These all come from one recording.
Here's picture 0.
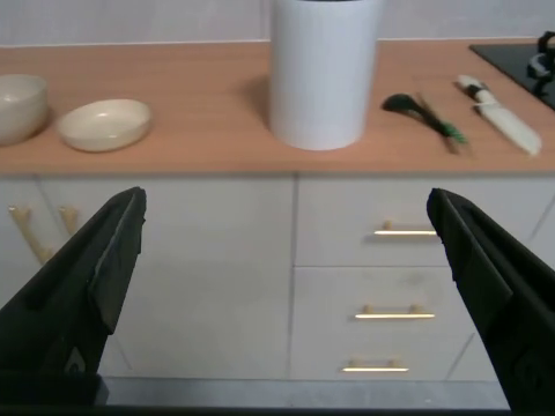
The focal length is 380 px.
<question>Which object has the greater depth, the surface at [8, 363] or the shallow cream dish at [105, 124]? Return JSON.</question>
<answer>{"result": "shallow cream dish at [105, 124]"}</answer>
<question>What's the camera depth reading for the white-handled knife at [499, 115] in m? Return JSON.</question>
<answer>{"result_m": 0.60}</answer>
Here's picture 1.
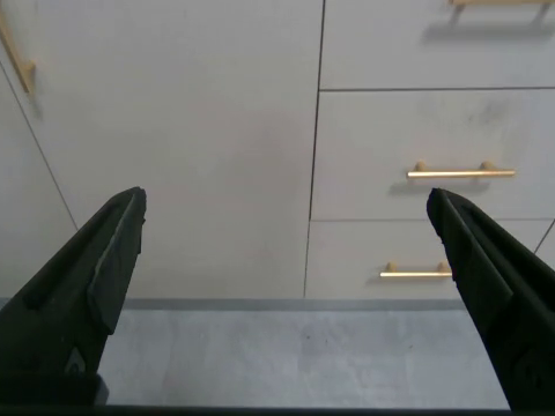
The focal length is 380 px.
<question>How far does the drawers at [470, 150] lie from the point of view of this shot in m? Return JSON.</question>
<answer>{"result_m": 0.53}</answer>
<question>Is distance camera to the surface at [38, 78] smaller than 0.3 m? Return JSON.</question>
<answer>{"result": false}</answer>
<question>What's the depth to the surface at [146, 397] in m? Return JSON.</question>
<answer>{"result_m": 0.71}</answer>
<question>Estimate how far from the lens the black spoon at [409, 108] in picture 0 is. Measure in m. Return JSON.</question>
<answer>{"result_m": 0.61}</answer>
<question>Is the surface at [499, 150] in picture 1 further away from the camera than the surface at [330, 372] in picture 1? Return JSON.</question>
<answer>{"result": false}</answer>
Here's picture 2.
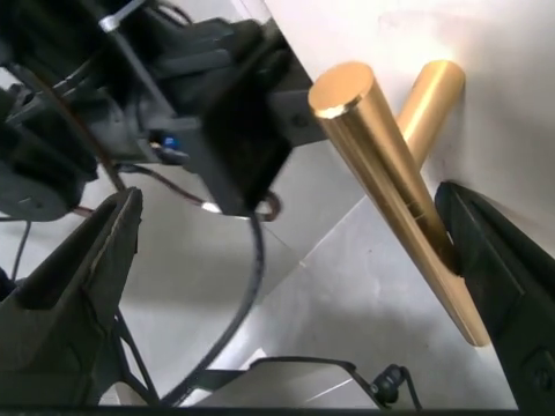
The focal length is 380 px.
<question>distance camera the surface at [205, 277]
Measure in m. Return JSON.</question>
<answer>{"result_m": 0.81}</answer>
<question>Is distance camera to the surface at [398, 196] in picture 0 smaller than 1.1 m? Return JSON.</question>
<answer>{"result": true}</answer>
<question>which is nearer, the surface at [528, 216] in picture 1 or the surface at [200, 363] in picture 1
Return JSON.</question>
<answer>{"result": "surface at [528, 216] in picture 1"}</answer>
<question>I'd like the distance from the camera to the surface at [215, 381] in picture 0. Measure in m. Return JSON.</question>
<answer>{"result_m": 1.03}</answer>
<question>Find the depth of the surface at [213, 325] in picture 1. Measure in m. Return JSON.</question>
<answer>{"result_m": 0.80}</answer>
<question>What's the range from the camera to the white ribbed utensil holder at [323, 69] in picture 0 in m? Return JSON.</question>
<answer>{"result_m": 0.46}</answer>
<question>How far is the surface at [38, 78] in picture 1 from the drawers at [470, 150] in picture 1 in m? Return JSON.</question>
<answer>{"result_m": 0.57}</answer>
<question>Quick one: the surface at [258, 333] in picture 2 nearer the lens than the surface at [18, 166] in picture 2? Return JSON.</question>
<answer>{"result": false}</answer>
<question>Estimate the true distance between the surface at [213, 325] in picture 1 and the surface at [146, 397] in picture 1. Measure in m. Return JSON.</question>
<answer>{"result_m": 0.18}</answer>
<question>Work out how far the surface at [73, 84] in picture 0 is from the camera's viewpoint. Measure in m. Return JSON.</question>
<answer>{"result_m": 0.73}</answer>
